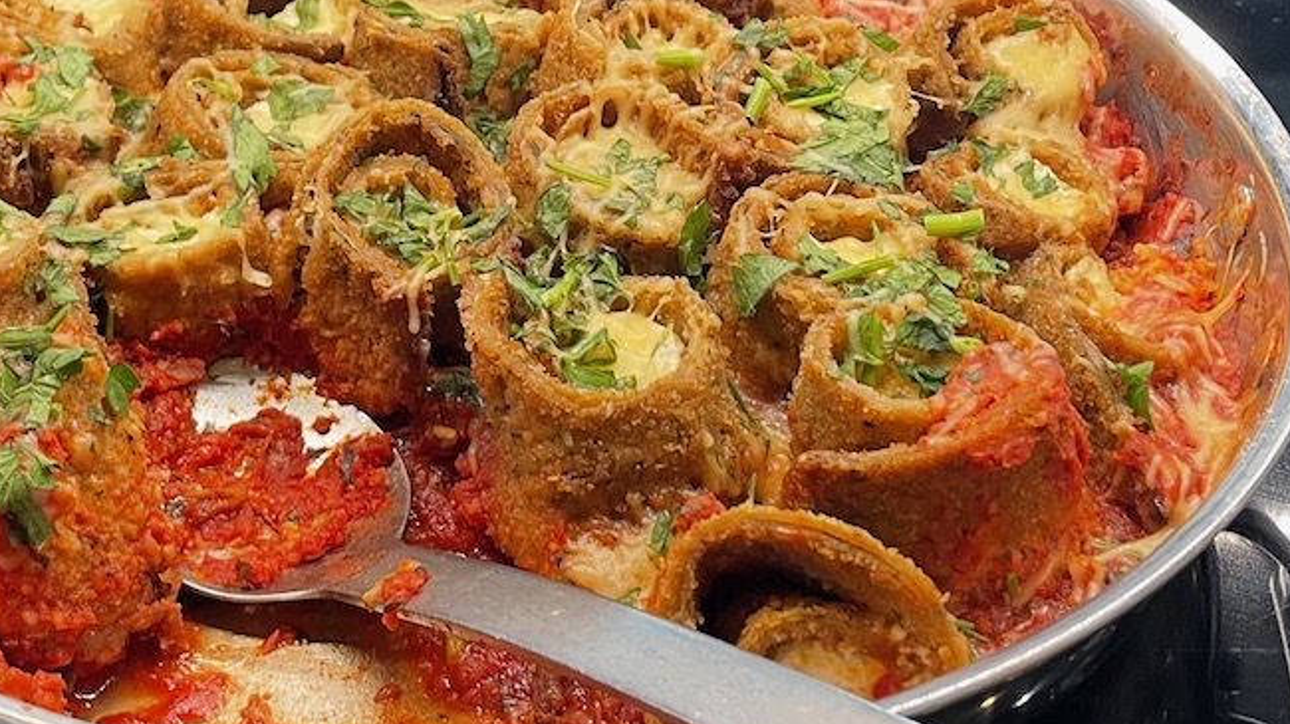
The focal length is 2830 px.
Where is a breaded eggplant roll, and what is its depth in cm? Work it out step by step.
Location: (600, 415)
Edges: (564, 264), (642, 594)
Apparent span = sqrt((642 - 564)^2 + (594 - 264)^2) = 339 px
Physical span ≈ 6.9 cm
Distance = focal length * physical span / apparent span = 2830 * 6.9 / 339 = 57.6 cm
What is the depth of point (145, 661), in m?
0.579
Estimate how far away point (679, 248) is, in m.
0.626
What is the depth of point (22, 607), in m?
0.555
